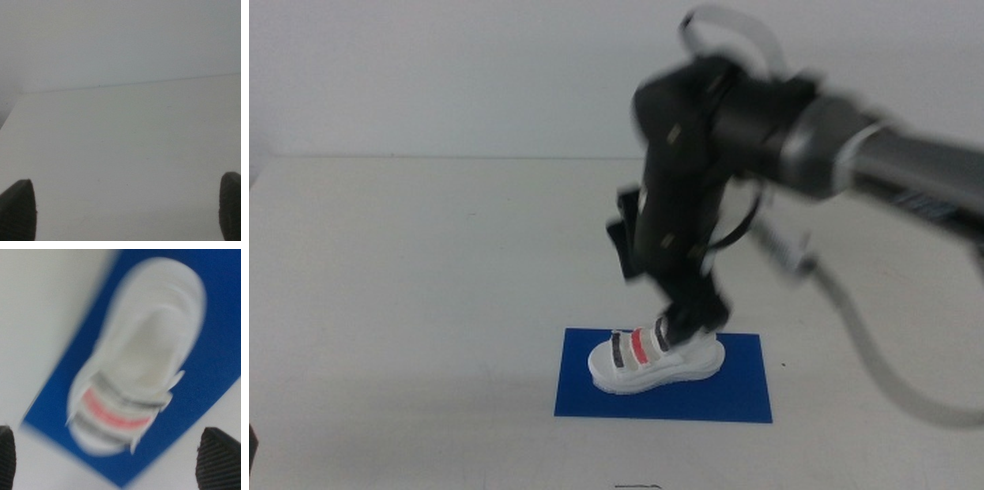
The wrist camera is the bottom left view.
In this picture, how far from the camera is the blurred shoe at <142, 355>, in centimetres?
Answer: Close to 18.9 cm.
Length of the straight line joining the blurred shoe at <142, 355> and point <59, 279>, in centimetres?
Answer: I get 6.8 cm.
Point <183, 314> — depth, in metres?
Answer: Close to 0.181 m.
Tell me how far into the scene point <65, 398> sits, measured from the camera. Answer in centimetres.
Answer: Roughly 20.4 cm from the viewpoint.
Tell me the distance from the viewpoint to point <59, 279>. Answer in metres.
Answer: Its depth is about 0.175 m.
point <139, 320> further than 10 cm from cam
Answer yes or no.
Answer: yes
